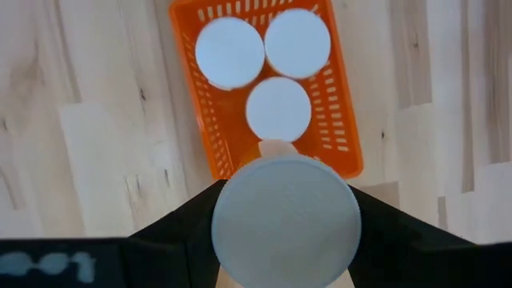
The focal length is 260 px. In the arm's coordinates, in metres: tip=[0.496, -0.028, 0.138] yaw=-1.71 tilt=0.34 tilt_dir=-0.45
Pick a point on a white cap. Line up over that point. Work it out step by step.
White cap: pixel (286, 222)
Going straight down, the gripper lands at: (281, 192)
Offset right in the picture ≈ -0.005 m
Offset up in the picture ≈ -0.003 m
Picture right, in the arm's axes = (cos(yaw), sin(yaw)) = (cos(-1.71), sin(-1.71)) = (-0.139, -0.990)
Picture up, in the arm's axes = (-sin(yaw), cos(yaw)) = (0.990, -0.139)
Move = offset right × picture right + offset up × picture up = -0.005 × (-0.139, -0.990) + (-0.003) × (0.990, -0.139) = (-0.002, 0.005) m
New position = tip + move = (0.496, -0.028) + (-0.002, 0.005) = (0.494, -0.023) m
Distance to move = √((-0.002)² + 0.005²) = 0.005 m
Lined up before the move (within 0.02 m)? 0.005 < 0.02, so yes
